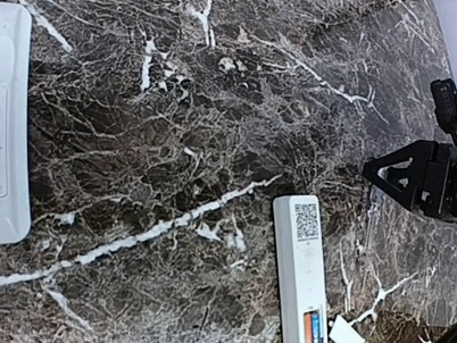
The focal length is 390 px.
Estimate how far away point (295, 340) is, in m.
0.29
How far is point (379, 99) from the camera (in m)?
0.44
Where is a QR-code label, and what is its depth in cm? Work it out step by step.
Location: (305, 211)
Opposite edges: (305, 203), (308, 238)
Apparent size = √((308 − 305)² + (238 − 203)²) = 35 px
Physical size ≈ 2.7 cm
Distance from the camera = focal length × physical size / apparent size = 390 × 2.7 / 35 = 30.1 cm
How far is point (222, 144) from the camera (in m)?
0.28
